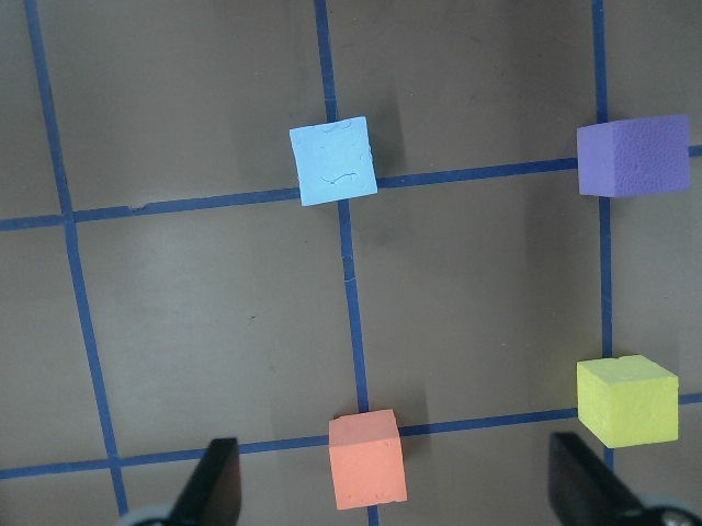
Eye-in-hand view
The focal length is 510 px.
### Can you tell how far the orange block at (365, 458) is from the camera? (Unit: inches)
Roughly 17.0 in from the viewpoint.

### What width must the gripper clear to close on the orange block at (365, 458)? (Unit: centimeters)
Around 6.1 cm across.

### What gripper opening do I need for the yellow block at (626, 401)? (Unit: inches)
roughly 3.3 in

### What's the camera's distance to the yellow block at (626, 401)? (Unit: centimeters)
Its depth is about 43.1 cm.

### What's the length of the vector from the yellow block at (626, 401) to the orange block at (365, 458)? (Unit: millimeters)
That's roughly 226 mm.

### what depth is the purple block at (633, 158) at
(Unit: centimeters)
Somewhere near 39.4 cm.

